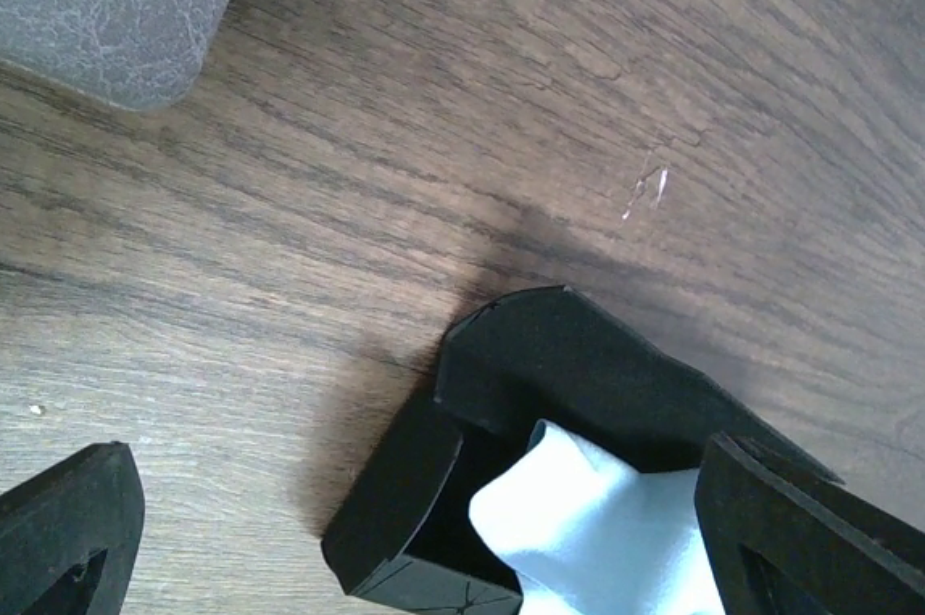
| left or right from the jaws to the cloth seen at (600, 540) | Right |
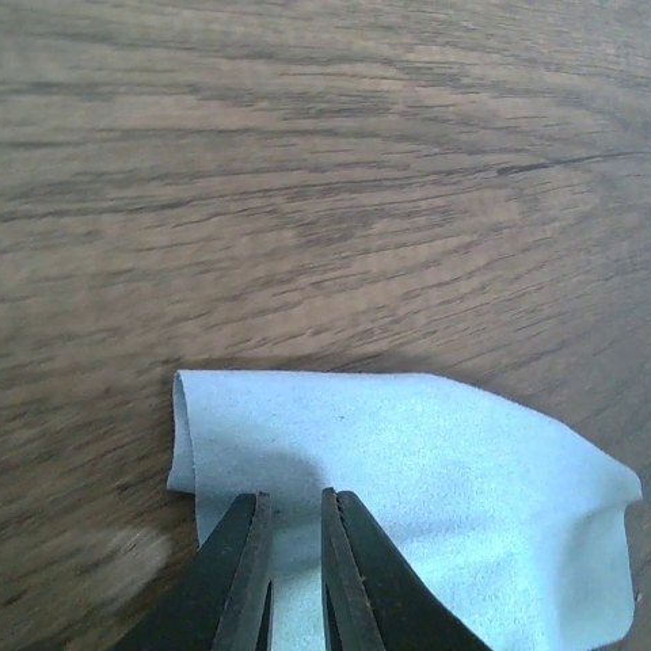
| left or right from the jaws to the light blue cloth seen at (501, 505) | Right |
